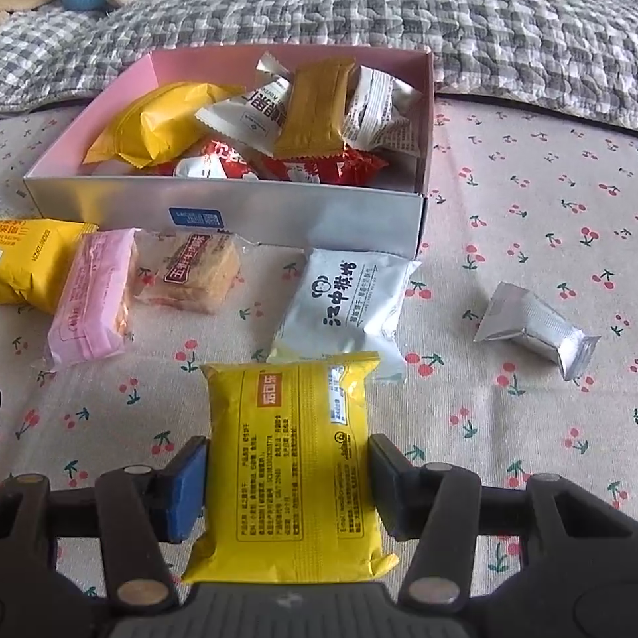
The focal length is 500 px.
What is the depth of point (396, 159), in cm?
31.4
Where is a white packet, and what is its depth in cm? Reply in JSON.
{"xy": [348, 300], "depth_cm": 22.4}
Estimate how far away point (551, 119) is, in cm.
35.0
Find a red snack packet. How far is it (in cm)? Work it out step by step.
Position in the image: (351, 168)
Opposite edges: (261, 159), (381, 168)
Apparent span = √((381 − 261)² + (168 − 159)²) = 120 px
True span ≈ 7.2 cm
Depth = focal length × true span ÷ apparent span = 500 × 7.2 ÷ 120 = 30.0 cm
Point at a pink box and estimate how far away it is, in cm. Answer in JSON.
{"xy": [270, 213], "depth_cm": 25.6}
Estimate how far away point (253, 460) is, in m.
0.126
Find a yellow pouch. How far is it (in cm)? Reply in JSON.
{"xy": [156, 126], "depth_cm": 30.5}
